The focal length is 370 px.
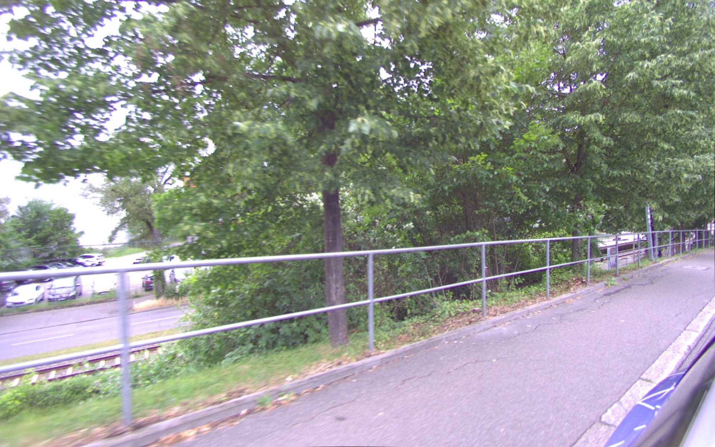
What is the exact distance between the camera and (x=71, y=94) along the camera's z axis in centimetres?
356

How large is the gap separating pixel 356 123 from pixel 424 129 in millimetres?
1153

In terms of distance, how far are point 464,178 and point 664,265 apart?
7278mm

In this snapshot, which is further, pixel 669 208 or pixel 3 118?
pixel 669 208

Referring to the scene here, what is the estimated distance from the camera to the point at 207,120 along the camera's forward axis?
12.7 ft

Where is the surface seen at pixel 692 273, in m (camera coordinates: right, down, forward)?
(8.54, 1.31, 9.29)

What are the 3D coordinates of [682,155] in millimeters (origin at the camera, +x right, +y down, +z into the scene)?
(6785, -1270, 7609)

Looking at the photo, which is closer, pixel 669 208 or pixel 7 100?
pixel 7 100

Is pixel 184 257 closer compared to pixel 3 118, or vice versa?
pixel 3 118

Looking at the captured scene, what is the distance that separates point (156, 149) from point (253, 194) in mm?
1202

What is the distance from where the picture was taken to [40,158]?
3.48m

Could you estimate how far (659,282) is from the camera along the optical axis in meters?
7.86

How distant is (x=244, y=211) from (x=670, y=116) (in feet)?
30.9

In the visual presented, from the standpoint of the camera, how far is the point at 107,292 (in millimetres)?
31731

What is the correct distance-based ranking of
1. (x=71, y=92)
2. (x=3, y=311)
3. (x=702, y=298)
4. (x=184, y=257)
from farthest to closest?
(x=3, y=311), (x=702, y=298), (x=184, y=257), (x=71, y=92)

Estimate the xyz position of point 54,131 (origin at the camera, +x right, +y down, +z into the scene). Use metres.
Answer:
(-2.99, -0.85, 3.71)

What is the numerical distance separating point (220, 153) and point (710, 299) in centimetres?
829

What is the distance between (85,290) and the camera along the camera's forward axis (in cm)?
3544

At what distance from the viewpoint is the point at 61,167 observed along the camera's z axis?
3651 millimetres

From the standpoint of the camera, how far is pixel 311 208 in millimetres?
4543

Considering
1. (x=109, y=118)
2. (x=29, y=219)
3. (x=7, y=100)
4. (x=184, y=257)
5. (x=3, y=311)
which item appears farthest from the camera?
(x=29, y=219)

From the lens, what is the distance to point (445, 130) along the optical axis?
12.8 ft

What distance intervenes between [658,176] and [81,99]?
9773 millimetres
